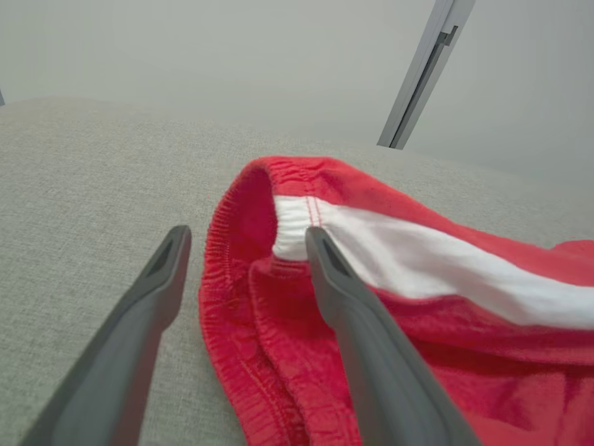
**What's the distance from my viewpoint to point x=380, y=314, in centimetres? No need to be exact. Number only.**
7

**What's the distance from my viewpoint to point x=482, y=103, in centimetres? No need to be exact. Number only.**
67

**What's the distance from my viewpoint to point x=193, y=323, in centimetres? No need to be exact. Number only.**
16

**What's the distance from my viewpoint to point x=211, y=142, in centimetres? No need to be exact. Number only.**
32

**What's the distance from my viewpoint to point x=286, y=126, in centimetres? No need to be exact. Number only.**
70

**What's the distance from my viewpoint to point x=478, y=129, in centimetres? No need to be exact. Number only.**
71

